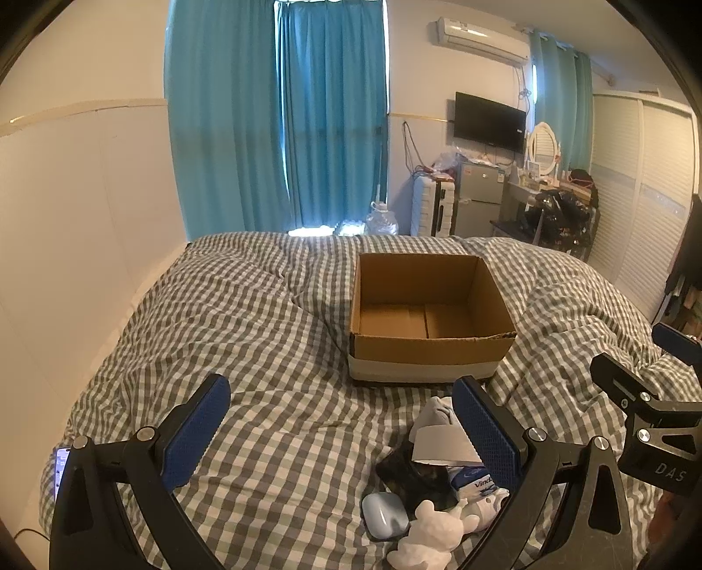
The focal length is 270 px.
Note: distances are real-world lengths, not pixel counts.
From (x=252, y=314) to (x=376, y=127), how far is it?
2.26m

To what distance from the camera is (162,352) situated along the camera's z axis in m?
0.32

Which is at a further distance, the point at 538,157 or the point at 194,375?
the point at 538,157

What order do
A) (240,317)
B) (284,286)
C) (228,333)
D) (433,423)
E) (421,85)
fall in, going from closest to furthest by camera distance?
1. (433,423)
2. (228,333)
3. (240,317)
4. (284,286)
5. (421,85)

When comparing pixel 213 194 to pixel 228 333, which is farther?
pixel 213 194

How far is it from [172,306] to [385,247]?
0.50 m

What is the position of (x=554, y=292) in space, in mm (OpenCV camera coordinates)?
(399, -15, 387)

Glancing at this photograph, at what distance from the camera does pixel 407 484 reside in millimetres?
210

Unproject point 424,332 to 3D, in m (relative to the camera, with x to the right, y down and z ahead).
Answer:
(0.143, 0.055, 0.444)

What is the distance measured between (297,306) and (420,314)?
220 millimetres

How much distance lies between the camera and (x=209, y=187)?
109.0 centimetres

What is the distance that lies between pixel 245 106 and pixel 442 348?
1.75 metres

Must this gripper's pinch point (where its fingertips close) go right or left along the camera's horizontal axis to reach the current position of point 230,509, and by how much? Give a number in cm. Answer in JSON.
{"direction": "left", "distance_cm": 8.5}

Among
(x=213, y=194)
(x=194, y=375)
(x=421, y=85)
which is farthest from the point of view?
(x=421, y=85)

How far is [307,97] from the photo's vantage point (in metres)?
1.86

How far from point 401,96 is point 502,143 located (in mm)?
994

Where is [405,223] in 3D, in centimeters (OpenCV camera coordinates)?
(60.9, -72.7, 242.7)

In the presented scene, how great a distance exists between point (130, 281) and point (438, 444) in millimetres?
772

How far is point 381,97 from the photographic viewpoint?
184.3cm

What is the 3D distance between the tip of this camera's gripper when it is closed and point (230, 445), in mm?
152

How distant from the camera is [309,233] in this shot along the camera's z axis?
7.950 feet

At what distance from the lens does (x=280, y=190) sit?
2118 millimetres

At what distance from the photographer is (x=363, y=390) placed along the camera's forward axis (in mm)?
360

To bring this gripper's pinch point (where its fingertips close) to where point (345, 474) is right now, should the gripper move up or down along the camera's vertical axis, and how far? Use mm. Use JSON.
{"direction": "down", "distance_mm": 125}

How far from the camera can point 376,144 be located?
6.889ft

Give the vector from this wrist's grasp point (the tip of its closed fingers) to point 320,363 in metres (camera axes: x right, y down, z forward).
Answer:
(-0.026, 0.049, 0.222)

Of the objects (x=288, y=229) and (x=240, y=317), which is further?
(x=288, y=229)
